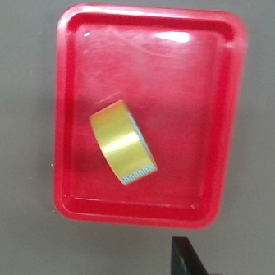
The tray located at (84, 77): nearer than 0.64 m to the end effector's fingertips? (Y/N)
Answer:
Y
